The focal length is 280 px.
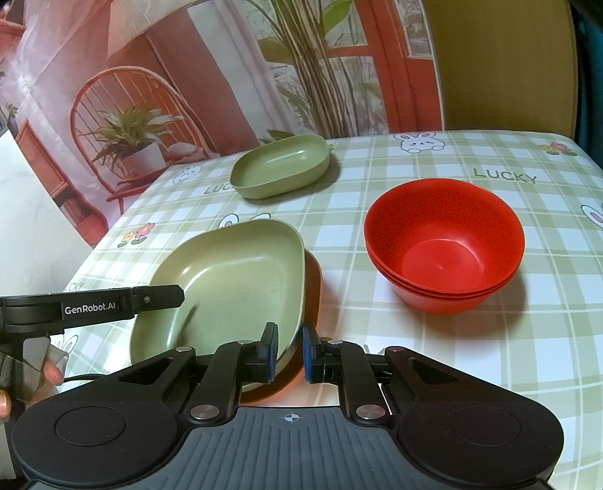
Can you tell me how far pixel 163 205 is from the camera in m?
0.507

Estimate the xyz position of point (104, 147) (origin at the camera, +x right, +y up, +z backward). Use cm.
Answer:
(-52.4, 33.4, -64.3)

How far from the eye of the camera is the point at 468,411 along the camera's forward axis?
50 millimetres

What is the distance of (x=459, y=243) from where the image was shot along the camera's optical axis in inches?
8.46

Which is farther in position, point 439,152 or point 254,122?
point 254,122

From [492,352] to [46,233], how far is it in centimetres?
139.0

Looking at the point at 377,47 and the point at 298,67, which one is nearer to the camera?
the point at 377,47

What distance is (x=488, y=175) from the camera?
28.1cm

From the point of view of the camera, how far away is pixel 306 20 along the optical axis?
1.153ft

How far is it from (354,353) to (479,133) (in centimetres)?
48.3

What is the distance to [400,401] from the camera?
0.215 ft

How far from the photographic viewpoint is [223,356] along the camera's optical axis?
0.275 ft

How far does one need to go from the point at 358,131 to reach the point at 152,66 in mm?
465

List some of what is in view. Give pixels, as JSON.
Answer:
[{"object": "orange plate", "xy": [312, 279]}, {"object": "green plate", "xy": [233, 279]}]

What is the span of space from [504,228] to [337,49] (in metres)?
0.417

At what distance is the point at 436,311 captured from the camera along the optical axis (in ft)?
0.571

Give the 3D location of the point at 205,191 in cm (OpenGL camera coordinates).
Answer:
(-14.4, 12.8, -47.7)

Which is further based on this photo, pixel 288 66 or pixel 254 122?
pixel 254 122
